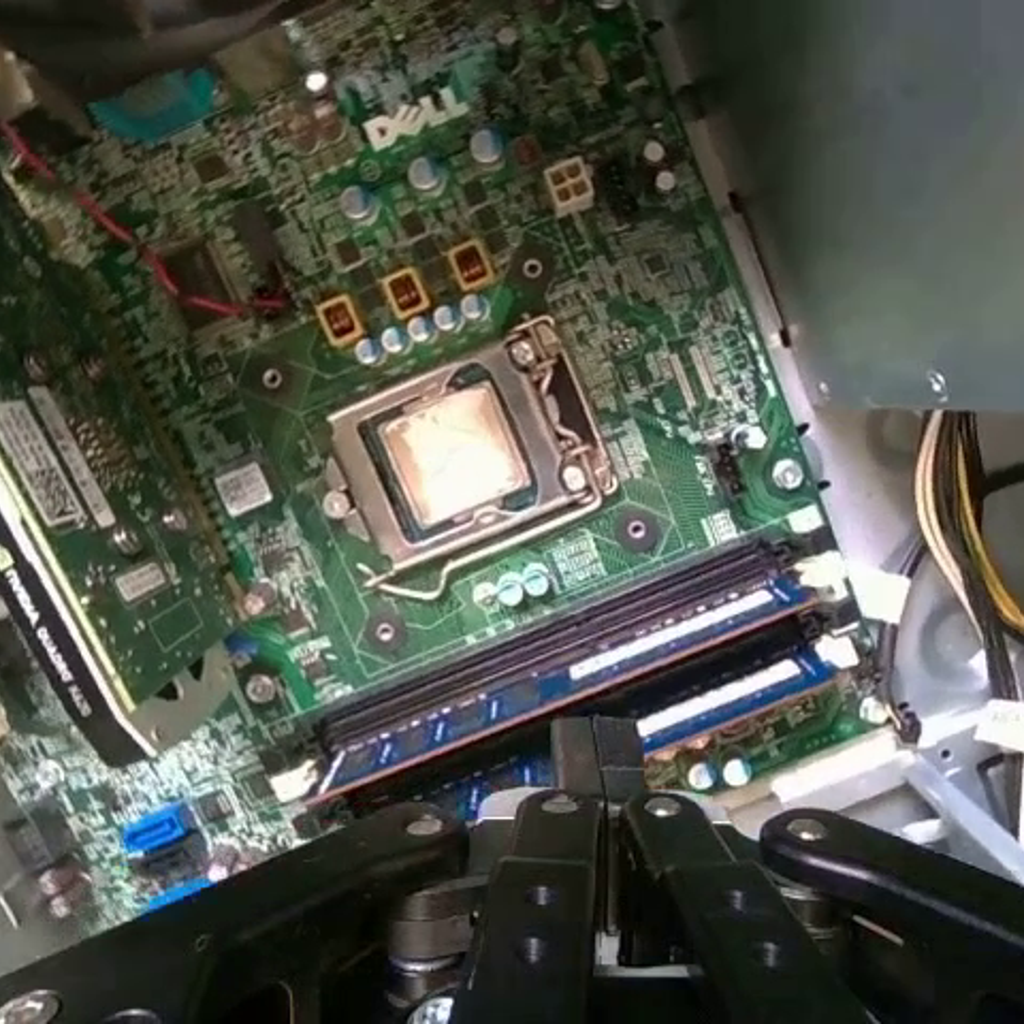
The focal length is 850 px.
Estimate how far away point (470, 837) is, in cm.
12.2
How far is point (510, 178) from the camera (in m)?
0.217
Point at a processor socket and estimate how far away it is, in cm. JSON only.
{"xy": [474, 457], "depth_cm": 22.3}
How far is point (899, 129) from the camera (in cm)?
13.9
